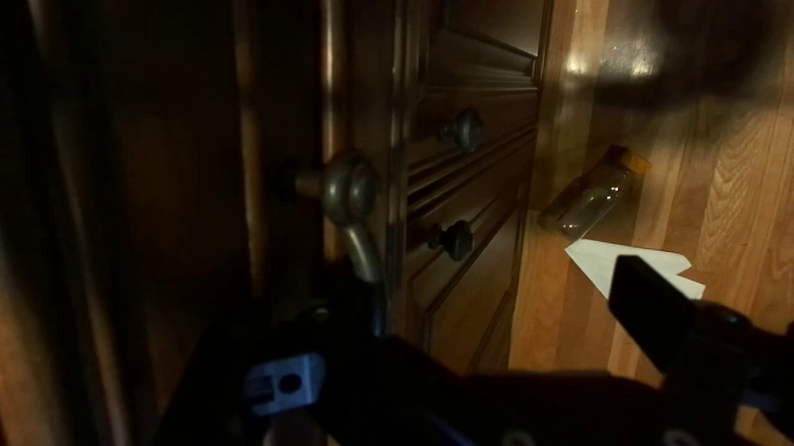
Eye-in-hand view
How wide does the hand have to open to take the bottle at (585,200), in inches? About 3.3 inches
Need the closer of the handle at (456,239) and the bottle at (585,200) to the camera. The handle
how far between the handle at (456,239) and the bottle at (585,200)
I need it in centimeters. About 61.0 centimeters
